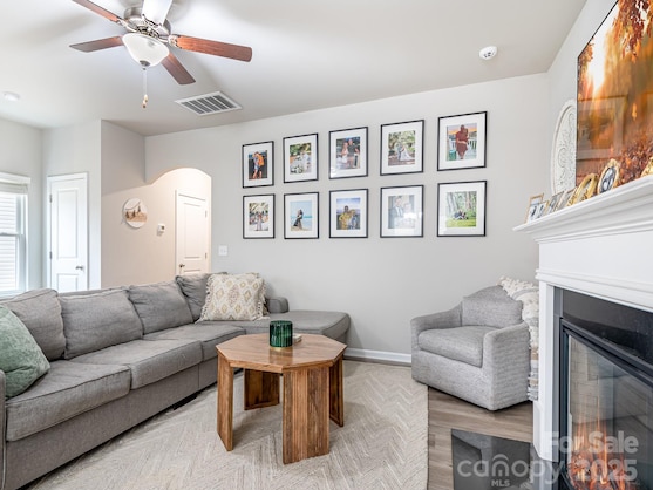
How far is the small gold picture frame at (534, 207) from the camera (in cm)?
238.5
